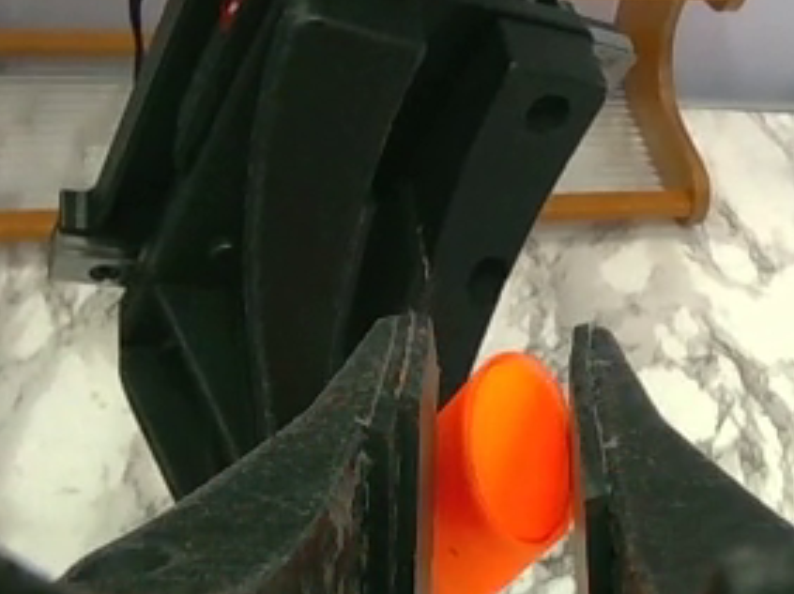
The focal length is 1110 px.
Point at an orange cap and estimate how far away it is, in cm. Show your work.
Position in the image: (508, 426)
Endpoints: (500, 588), (507, 355)
Size in the image = sqrt((507 - 500)**2 + (588 - 355)**2) = 233 px
True size ~ 2.9 cm
Depth = focal length * true size / size in the image = 1110 * 2.9 / 233 = 13.8 cm
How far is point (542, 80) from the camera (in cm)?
17.5
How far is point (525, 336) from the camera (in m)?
0.60
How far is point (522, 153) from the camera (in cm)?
18.2
